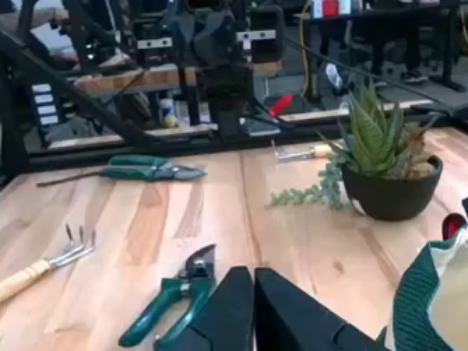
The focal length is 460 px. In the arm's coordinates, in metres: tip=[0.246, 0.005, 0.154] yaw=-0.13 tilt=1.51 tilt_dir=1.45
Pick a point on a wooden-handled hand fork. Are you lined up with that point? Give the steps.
Wooden-handled hand fork: pixel (6, 288)
Where the gripper would land if it went straight down: below the image
Offset right in the image ≈ -0.234 m
Offset up in the image ≈ 0.270 m
Image right, in the arm's axes = (cos(yaw), sin(yaw)) = (cos(-0.13), sin(-0.13)) = (0.992, -0.130)
Image up, in the arm's axes = (-sin(yaw), cos(yaw)) = (0.130, 0.992)
Move = offset right × image right + offset up × image up = -0.234 × (0.992, -0.130) + 0.270 × (0.130, 0.992) = (-0.197, 0.298) m
Goal = tip + move = (0.246, 0.005) + (-0.197, 0.298) = (0.049, 0.303) m
Length of the move = √((-0.197)² + 0.298²) = 0.357 m
Lined up (within 0.02 m)? 0.357 ≥ 0.02, so no
